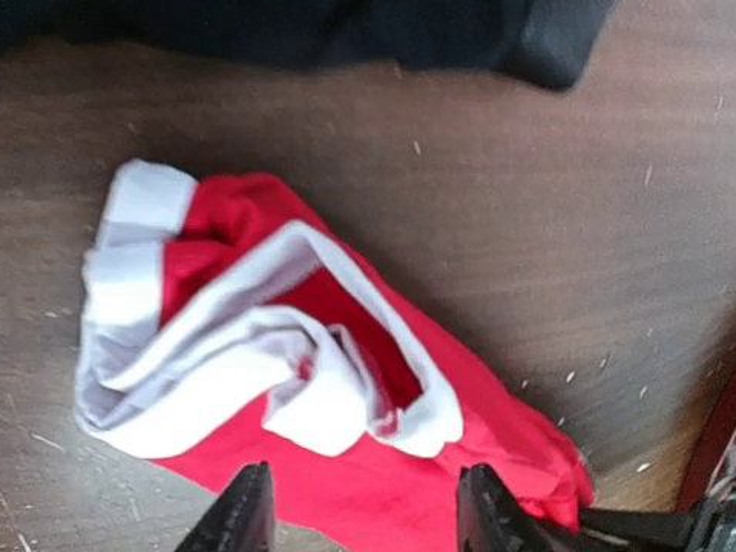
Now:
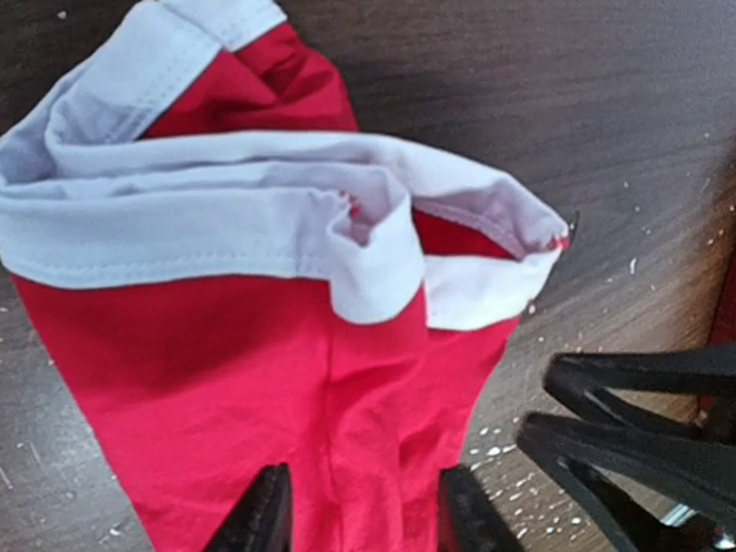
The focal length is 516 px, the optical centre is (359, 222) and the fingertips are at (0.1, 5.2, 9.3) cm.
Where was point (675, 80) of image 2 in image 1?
[707, 247]
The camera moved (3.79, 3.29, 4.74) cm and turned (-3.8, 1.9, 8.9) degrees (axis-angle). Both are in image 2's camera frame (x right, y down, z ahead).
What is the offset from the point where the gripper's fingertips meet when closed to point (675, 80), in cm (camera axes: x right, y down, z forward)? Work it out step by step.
Match in image 1: (707, 247)
Lens distortion: too large to triangulate
Depth by eye: about 19.6 cm
Right of the camera: about 14.2 cm
Down from the camera: about -6.4 cm
Offset = (right, down, depth) - fingertips = (14.2, -6.4, 19.6) - (0.1, 5.2, 9.3) = (14.1, -11.6, 10.3) cm
Between the fingers? no
